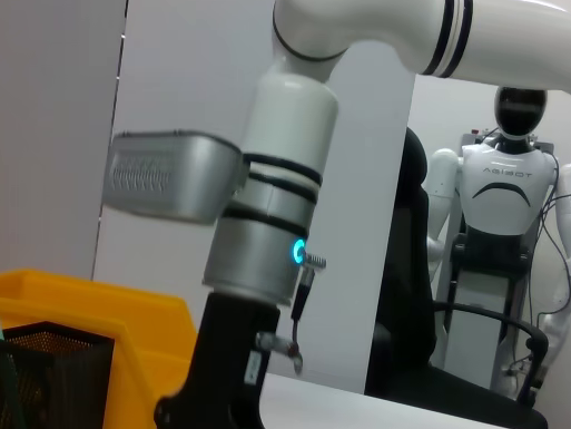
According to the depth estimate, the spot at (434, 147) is 2.73 meters from the camera.
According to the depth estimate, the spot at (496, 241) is 2.46 meters from the camera.
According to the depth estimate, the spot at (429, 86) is 2.72 meters from the camera.
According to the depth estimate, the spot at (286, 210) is 0.43 meters from the camera.
